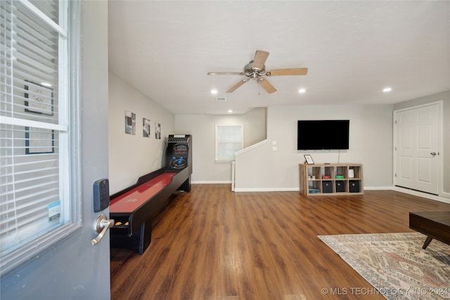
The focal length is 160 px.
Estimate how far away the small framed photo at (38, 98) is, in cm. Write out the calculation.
Edges: (25, 80), (52, 115)
Physical span ≈ 15.9 cm
Span in the image = √((52 − 25)² + (115 − 80)²) = 44 px
Distance from the camera = focal length × physical span / span in the image = 160 × 15.9 / 44 = 57.8 cm
